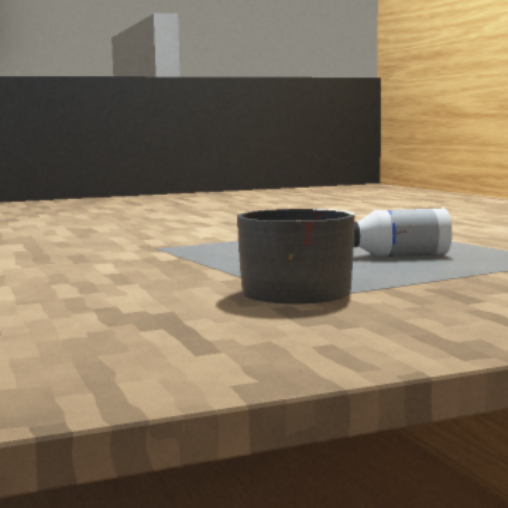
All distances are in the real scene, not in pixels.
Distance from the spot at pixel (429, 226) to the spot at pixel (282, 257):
279mm
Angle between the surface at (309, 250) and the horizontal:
88 degrees
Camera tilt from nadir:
81 degrees
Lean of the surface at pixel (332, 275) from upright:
4 degrees
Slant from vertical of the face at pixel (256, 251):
3 degrees
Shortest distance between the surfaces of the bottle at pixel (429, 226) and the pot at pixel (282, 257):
129mm
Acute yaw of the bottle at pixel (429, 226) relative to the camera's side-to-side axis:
7 degrees
